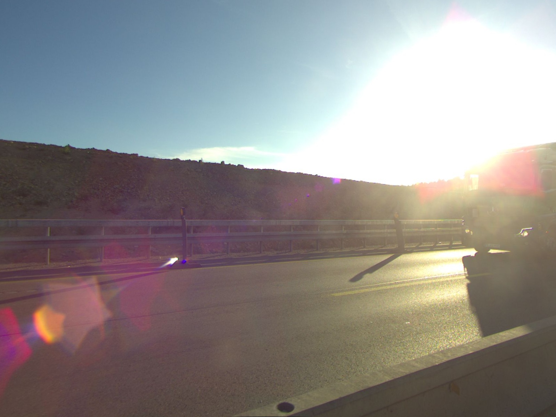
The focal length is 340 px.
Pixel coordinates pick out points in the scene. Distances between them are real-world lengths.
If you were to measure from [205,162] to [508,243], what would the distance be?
1694cm

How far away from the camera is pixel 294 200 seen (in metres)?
22.1

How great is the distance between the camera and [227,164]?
22709mm

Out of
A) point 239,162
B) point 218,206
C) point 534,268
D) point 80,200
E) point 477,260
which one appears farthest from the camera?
point 239,162

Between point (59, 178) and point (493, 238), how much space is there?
18.3 meters

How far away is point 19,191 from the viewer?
13928 mm

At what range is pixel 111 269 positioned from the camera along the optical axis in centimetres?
779

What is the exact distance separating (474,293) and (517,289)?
1.09 m

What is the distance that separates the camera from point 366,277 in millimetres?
7345

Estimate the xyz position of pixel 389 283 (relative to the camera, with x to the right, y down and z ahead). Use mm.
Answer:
(2224, 1447, 6921)

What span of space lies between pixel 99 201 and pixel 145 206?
1.97m

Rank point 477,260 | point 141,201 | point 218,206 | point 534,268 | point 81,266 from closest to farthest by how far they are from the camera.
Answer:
point 81,266, point 534,268, point 477,260, point 141,201, point 218,206

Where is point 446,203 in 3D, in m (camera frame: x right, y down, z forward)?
(15.33, -0.47, 31.65)

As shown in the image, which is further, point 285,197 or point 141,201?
point 285,197

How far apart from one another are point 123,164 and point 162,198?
3.30 meters

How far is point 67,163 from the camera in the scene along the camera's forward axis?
1663cm

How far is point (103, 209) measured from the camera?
48.0 feet

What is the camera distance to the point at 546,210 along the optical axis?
39.0 ft

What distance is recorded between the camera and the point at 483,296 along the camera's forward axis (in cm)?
603

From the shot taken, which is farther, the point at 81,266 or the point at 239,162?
the point at 239,162

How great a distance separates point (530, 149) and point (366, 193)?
46.8ft

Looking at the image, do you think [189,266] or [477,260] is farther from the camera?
[477,260]

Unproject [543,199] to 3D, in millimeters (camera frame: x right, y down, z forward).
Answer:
(8975, -280, 11802)
